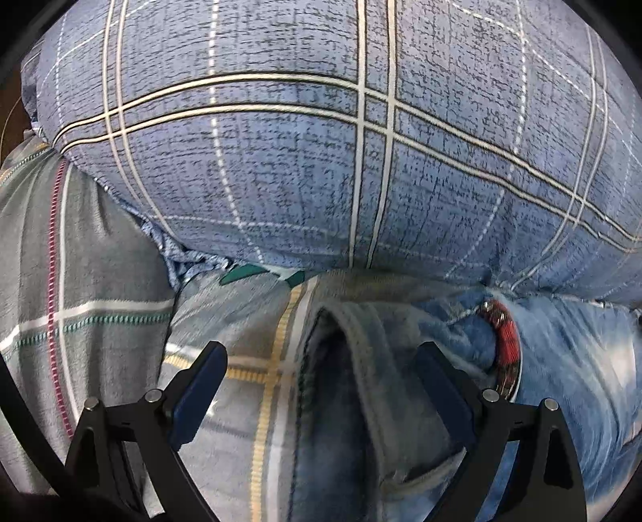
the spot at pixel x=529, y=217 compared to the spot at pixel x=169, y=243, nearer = the spot at pixel x=529, y=217
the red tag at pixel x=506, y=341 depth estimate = 11.7 cm
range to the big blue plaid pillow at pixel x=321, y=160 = 10.9 cm
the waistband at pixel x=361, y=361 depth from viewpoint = 11.0 cm
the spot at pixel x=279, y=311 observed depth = 16.3 cm
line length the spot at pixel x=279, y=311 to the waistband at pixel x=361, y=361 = 7.2 cm
